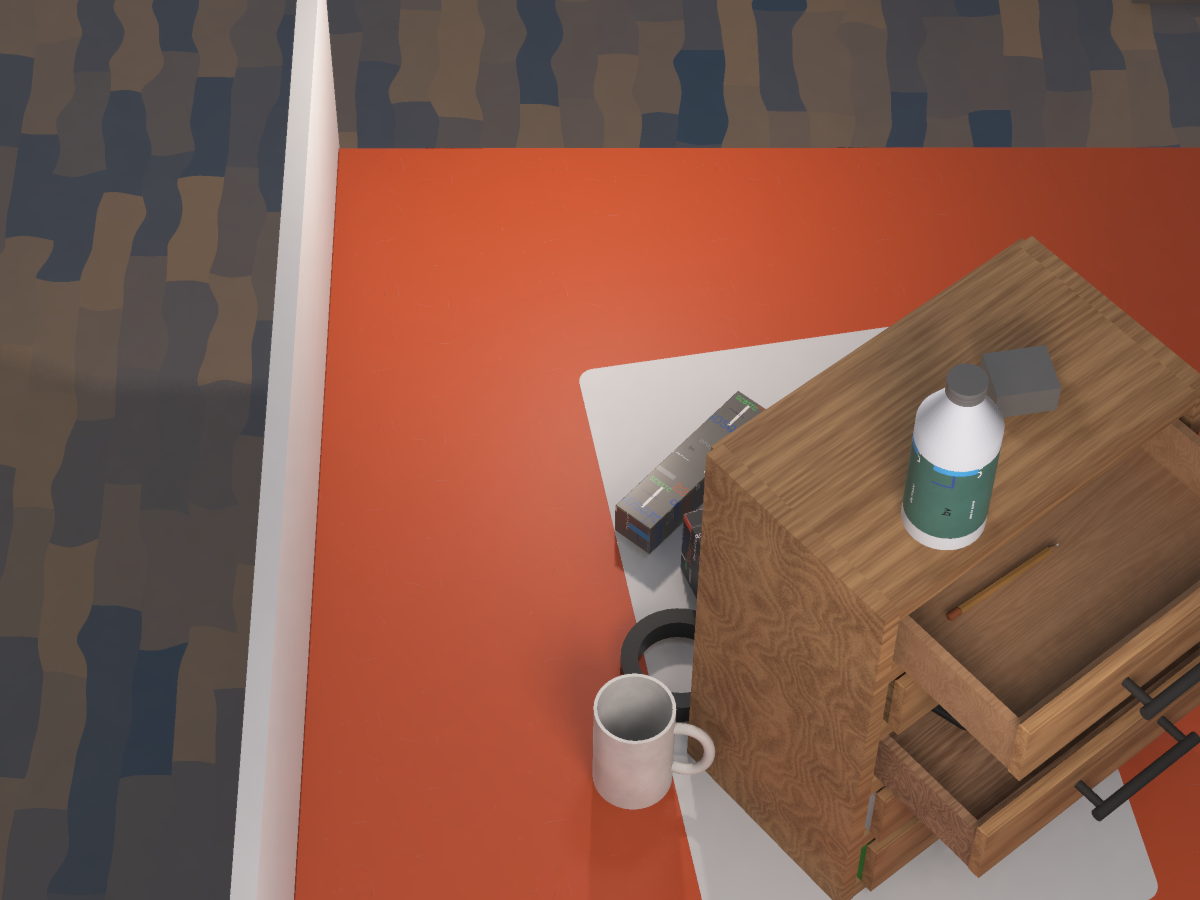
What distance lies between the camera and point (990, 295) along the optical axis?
2.338 meters

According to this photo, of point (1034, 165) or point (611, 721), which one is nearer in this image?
point (611, 721)

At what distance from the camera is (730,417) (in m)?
2.769

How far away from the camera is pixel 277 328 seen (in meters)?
2.528

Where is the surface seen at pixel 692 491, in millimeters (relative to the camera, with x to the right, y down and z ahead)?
(87, 39, 2719)

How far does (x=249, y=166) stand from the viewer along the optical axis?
12.575 feet

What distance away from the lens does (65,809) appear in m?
3.240

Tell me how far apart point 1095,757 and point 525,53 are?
1904 millimetres

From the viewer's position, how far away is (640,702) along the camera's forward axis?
2540 mm

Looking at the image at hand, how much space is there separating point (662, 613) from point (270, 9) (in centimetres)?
164.1

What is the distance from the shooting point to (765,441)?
7.367 ft

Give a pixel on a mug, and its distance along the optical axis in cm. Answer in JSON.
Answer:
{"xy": [646, 758], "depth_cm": 248.8}

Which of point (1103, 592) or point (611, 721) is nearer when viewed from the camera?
point (1103, 592)

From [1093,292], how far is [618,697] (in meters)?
0.548

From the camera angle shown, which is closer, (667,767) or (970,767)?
(970,767)

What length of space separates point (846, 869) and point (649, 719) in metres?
0.231

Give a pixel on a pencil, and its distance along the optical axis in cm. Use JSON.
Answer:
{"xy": [1000, 583], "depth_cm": 225.9}

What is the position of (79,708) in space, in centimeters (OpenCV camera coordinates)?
(-59.8, 29.7, 332.0)

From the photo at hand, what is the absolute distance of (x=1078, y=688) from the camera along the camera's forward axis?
2.132 metres
